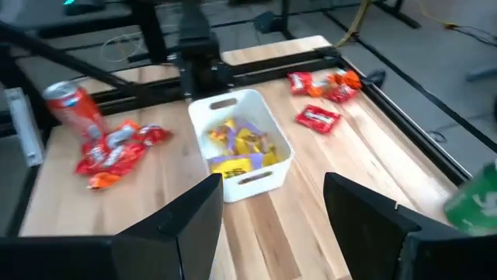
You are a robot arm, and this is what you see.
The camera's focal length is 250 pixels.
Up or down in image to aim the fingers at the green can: down
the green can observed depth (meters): 0.35
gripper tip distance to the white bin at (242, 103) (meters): 0.42
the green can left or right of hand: right
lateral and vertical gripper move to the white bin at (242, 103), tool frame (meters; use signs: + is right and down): (-0.03, 0.06)
